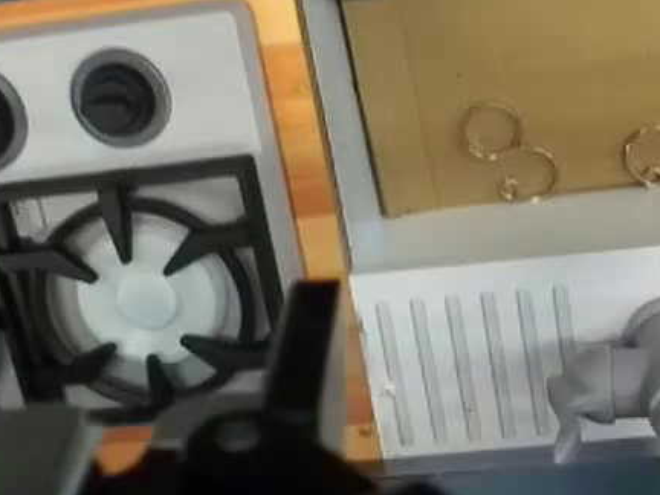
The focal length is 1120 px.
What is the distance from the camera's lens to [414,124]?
0.630 metres

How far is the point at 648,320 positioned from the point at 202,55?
25.1 centimetres

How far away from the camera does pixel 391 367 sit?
589 millimetres

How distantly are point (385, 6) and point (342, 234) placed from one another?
0.131 metres

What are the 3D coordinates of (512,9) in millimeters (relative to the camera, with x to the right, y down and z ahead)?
(99, -128, 593)

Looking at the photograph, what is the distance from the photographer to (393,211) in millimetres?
650

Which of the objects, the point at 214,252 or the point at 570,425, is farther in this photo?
the point at 214,252

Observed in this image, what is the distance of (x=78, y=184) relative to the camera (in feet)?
1.866

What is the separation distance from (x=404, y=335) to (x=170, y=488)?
47.0 centimetres

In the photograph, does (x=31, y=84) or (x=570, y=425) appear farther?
(x=31, y=84)

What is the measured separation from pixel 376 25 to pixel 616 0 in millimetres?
132

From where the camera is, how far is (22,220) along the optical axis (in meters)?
0.594

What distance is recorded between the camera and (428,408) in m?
0.592

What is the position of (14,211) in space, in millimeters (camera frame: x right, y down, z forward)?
(-158, -19, 592)

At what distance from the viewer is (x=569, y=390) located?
53.1 centimetres

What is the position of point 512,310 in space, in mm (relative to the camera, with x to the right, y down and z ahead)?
(93, 32, 561)

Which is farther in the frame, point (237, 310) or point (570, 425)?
point (237, 310)

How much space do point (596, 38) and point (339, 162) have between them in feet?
0.504

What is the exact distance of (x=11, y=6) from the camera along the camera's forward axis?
1.902 ft

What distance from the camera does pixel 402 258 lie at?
0.589 metres

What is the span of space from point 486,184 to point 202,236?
0.552 feet
